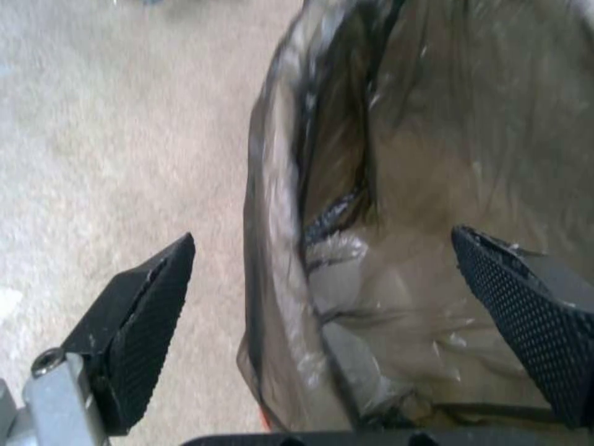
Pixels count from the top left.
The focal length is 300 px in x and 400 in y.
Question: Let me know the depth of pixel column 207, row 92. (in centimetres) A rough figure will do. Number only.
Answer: 43

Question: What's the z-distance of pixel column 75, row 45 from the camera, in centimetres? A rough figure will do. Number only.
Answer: 40

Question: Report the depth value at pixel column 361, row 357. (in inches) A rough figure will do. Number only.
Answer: 13

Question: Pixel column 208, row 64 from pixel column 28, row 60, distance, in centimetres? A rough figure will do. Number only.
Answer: 22

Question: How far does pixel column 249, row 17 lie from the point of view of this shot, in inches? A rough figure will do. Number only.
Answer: 19

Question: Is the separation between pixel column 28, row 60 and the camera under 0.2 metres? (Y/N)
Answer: N

